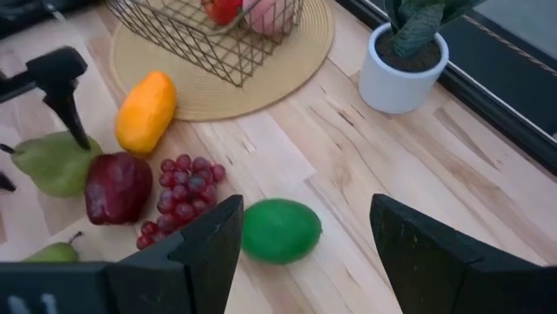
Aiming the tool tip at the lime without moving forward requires 1.1 cm to the left and 10.0 cm down.
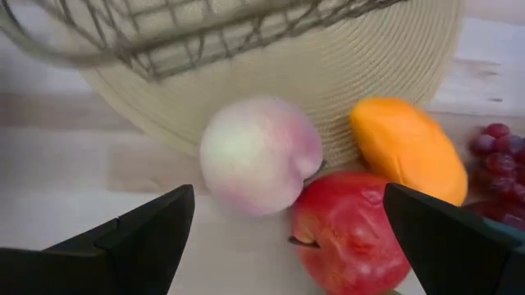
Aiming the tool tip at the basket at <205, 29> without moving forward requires 5.7 cm to the left and 7.4 cm up.
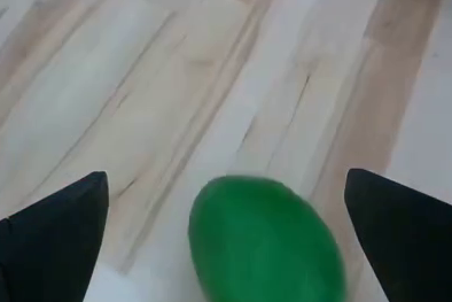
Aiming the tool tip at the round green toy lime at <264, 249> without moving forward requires 2.0 cm to the right and 4.9 cm down.
